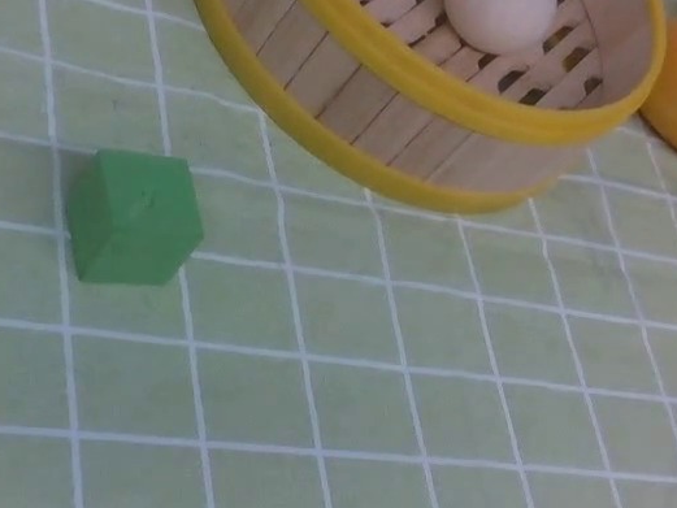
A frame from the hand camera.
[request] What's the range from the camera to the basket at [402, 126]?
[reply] 51.4cm
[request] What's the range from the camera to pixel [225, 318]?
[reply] 45.7cm
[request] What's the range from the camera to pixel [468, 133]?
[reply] 51.9cm
